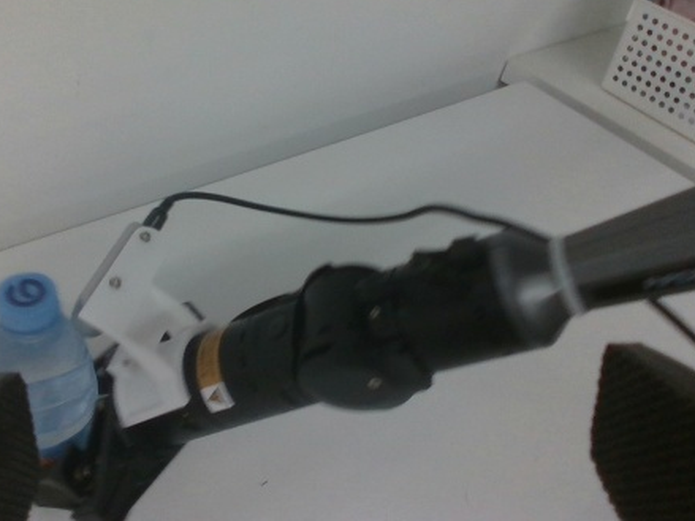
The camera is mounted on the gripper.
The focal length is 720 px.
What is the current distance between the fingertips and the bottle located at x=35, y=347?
approx. 12.6 inches
